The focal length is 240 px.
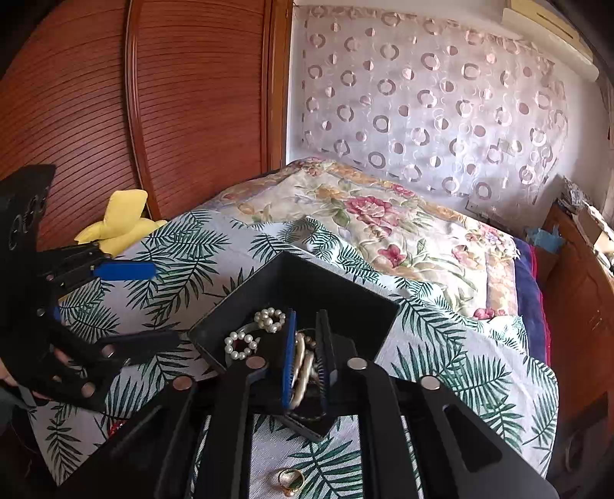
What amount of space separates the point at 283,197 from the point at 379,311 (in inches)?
33.50

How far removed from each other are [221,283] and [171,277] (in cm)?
7.7

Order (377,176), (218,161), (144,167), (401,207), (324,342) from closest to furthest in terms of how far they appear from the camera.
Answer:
(324,342) < (144,167) < (218,161) < (401,207) < (377,176)

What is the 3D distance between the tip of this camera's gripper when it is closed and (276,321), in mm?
106

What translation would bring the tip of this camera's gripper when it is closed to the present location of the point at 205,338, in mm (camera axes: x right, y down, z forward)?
(-86, 31, 51)

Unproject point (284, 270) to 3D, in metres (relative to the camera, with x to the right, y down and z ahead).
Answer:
(-0.022, 0.012, 0.244)

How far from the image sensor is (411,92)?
133.3 centimetres

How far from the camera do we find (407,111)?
144.3 cm

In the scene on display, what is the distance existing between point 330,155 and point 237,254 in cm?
197.8

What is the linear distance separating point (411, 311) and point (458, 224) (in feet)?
3.267

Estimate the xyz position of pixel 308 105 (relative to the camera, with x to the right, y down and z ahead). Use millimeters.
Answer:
(24, -1400, 1830)

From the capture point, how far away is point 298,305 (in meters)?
0.250

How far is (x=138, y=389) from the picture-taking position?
16.5 cm

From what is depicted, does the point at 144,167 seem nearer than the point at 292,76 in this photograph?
Yes

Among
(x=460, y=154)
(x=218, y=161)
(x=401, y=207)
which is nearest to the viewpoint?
(x=218, y=161)

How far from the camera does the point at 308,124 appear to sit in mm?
1949

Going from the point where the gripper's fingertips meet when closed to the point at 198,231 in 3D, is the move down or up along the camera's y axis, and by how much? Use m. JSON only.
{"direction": "up", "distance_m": 0.082}

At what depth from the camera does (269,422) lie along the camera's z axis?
0.535ft

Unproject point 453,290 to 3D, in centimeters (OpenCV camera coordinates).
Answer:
(48.0, 10.1, 65.9)

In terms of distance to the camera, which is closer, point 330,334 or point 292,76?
point 330,334

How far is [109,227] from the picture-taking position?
1.477 ft

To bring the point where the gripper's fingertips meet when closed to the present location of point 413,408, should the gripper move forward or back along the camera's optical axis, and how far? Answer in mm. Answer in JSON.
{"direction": "back", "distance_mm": 67}

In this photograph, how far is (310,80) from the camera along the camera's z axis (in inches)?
65.51

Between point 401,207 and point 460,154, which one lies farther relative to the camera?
point 460,154

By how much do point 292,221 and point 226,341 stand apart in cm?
72.0

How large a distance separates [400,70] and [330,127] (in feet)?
2.717

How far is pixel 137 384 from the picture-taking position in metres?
0.168
